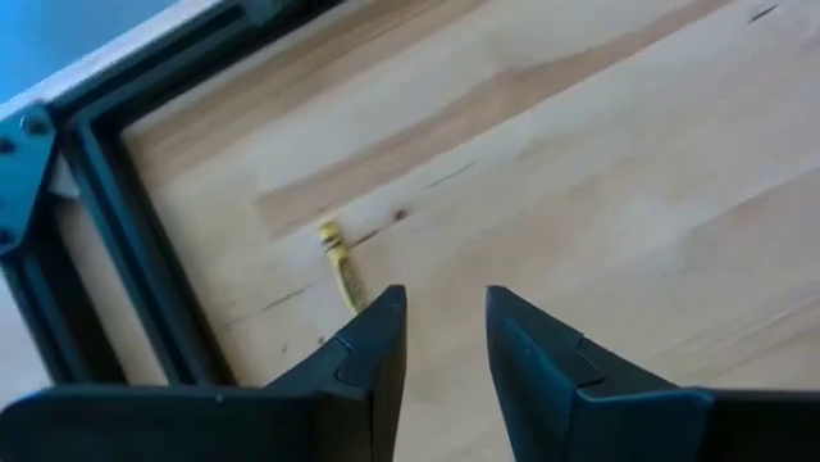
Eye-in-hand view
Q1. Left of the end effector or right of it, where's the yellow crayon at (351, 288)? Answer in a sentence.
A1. Measured against the claw, the yellow crayon at (351, 288) lies left.

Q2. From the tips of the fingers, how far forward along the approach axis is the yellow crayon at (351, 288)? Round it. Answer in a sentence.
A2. Ignoring sideways offset, the yellow crayon at (351, 288) is ahead of the fingertips along the tool axis by 4 in.

